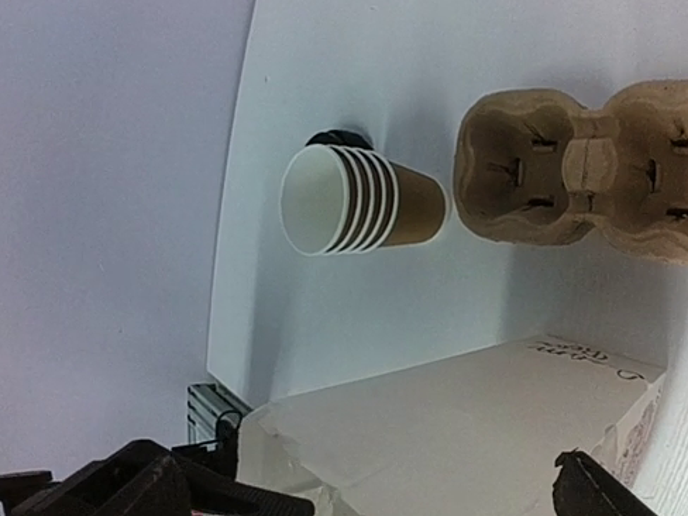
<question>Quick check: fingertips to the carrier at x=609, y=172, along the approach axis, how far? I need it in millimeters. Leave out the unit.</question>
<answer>193</answer>
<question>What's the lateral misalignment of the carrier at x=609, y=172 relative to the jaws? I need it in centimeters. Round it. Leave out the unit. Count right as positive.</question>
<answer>14</answer>
